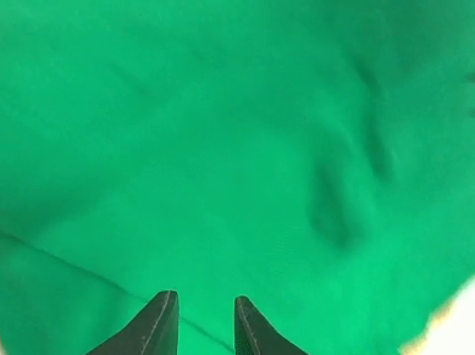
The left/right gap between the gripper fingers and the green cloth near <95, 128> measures 1.7 inches to the left.
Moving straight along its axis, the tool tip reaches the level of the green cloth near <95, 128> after 2.9 inches.
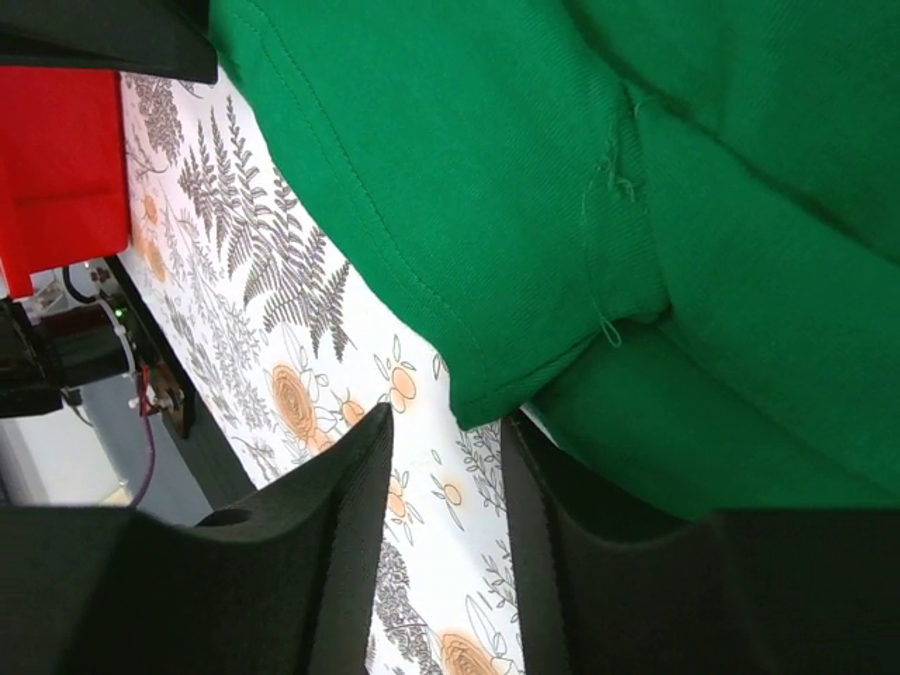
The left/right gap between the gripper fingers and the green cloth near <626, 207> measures 1.2 inches to the right.
